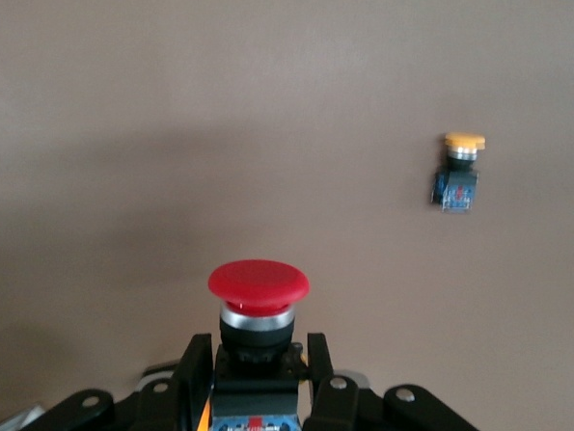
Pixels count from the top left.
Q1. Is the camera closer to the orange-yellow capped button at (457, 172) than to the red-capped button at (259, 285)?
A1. No.

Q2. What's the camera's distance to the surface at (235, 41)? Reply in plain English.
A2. Depth: 14.1 inches.

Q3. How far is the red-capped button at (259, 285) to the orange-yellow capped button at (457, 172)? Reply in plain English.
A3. Close to 12.7 inches.

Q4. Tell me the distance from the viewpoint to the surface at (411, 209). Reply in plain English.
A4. Estimated at 16.7 inches.

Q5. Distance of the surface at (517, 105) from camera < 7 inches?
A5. No.

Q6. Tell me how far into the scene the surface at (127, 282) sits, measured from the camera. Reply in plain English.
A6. 16.6 inches or so.

